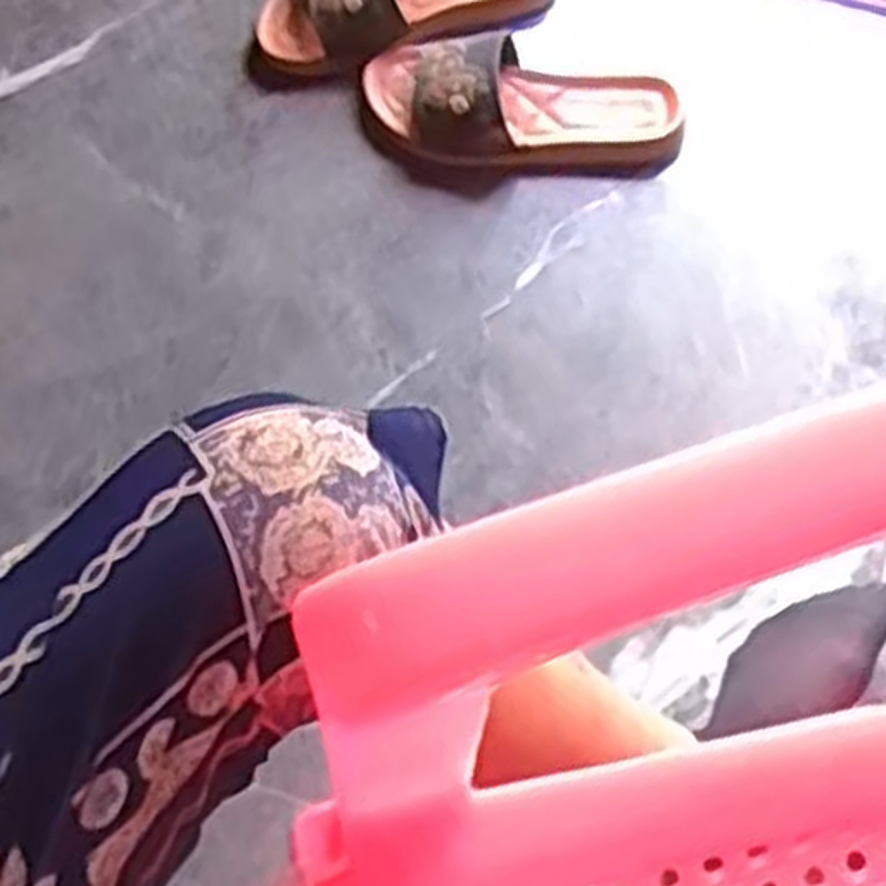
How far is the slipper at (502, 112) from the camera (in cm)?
91.0
